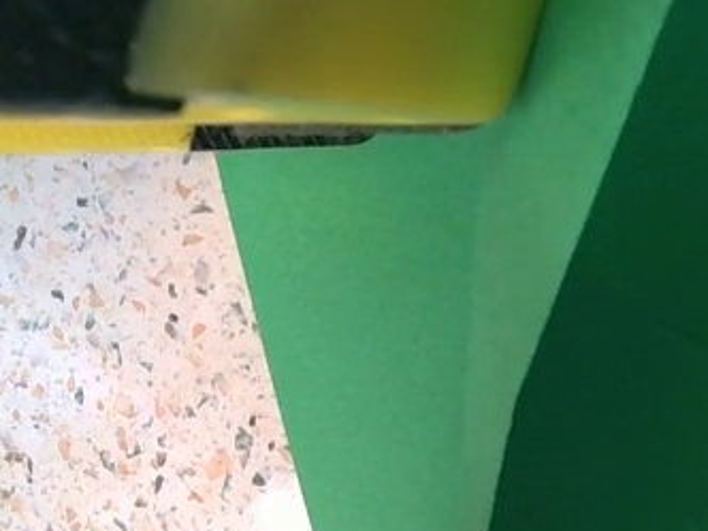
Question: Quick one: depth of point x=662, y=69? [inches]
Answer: It's 3.6in away.

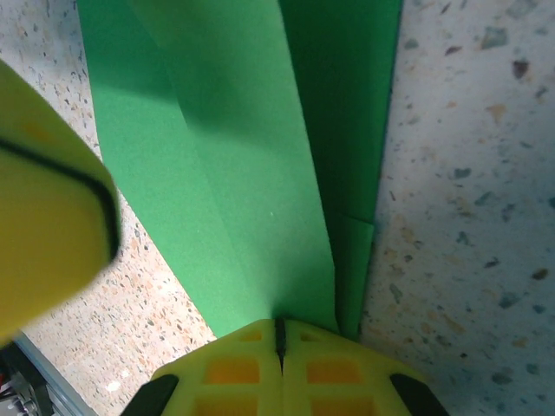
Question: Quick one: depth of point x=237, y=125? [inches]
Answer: It's 3.0in away.

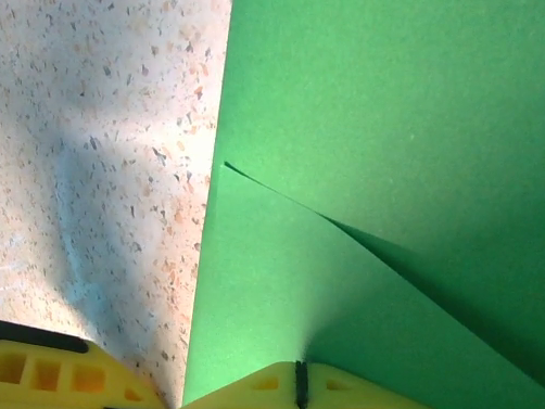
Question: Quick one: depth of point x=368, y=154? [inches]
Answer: It's 2.9in away.

